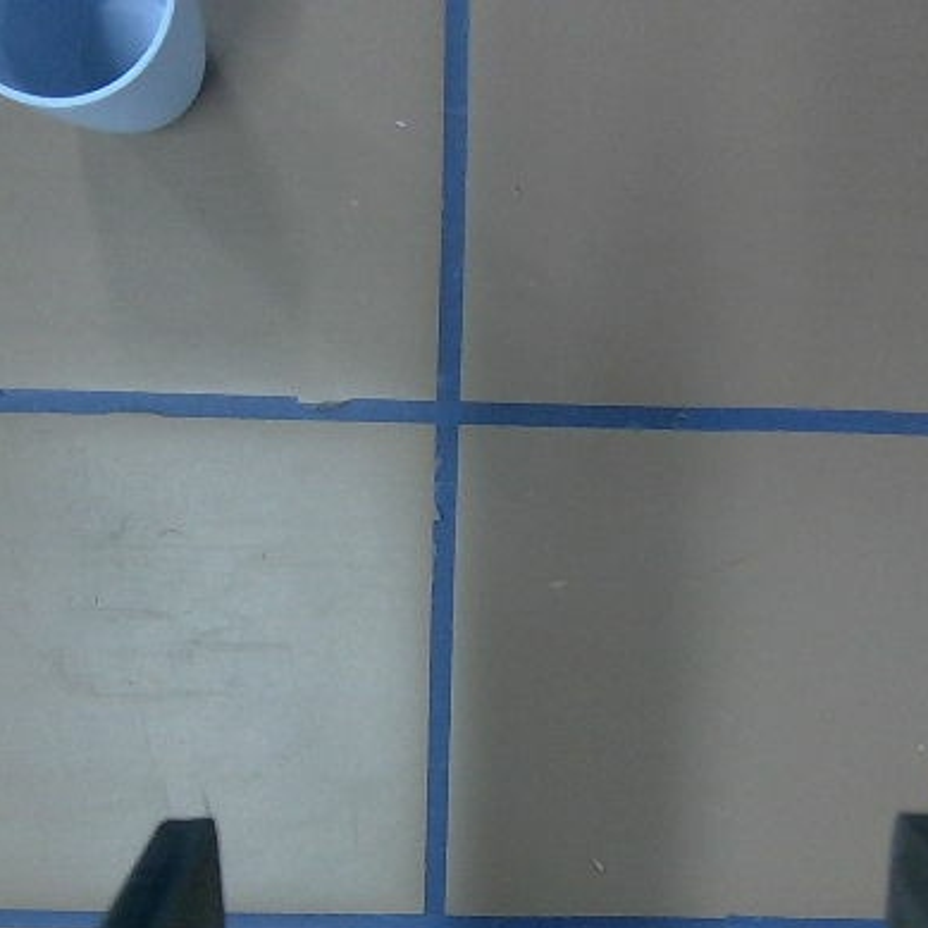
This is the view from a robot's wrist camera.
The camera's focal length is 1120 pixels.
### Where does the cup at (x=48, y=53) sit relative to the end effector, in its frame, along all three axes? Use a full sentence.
The gripper-frame move from the fingertips to the cup at (x=48, y=53) is 178 millimetres left, 175 millimetres up and 298 millimetres forward.

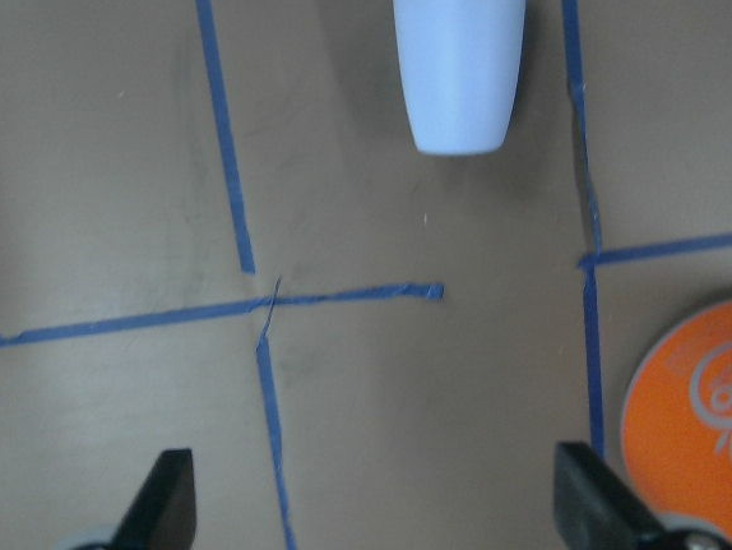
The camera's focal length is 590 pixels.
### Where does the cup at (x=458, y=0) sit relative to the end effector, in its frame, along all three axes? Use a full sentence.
The gripper-frame move from the fingertips to the cup at (x=458, y=0) is 55 millimetres right, 169 millimetres up and 166 millimetres forward.

